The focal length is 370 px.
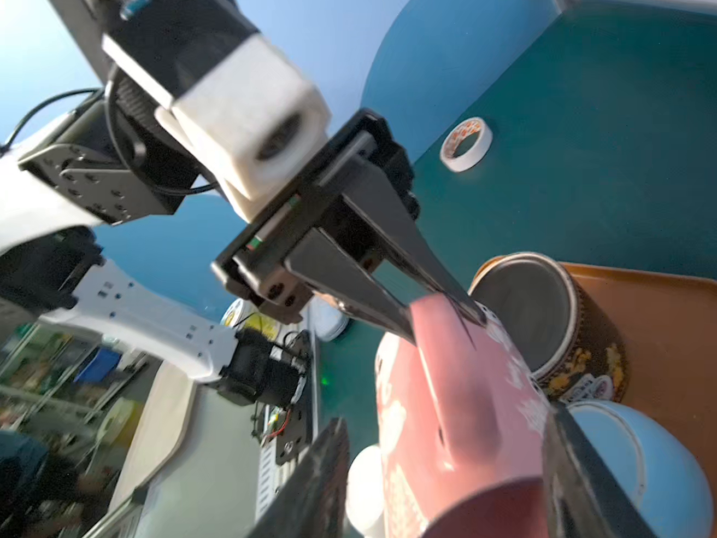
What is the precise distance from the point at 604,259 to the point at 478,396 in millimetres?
320

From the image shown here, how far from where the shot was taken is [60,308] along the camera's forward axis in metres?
0.440

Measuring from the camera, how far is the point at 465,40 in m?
0.625

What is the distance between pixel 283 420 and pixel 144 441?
0.564m

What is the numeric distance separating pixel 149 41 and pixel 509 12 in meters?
0.717

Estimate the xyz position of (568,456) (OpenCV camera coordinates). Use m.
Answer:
(0.045, 0.037, 0.076)

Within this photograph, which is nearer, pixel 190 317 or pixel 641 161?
pixel 641 161

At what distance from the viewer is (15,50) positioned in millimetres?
623

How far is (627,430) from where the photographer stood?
193 mm

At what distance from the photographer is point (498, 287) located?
0.292 meters

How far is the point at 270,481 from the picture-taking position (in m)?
0.606

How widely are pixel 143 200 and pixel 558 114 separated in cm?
50.6

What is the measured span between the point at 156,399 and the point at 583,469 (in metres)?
1.222

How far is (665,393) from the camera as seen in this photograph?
0.854 ft

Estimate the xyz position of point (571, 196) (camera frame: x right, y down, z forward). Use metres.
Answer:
(0.260, -0.082, 0.402)

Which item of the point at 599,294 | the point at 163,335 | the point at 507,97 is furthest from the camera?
the point at 507,97

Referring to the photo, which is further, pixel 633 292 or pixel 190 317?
pixel 190 317

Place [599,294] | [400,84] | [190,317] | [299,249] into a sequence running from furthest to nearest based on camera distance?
[400,84], [190,317], [599,294], [299,249]

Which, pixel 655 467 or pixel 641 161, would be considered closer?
pixel 655 467

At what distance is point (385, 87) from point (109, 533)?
3.323 feet

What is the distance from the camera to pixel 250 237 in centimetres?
16.4

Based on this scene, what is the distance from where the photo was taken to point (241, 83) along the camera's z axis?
0.092 metres

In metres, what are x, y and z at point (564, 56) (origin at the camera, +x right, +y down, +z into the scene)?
(0.336, -0.326, 0.521)
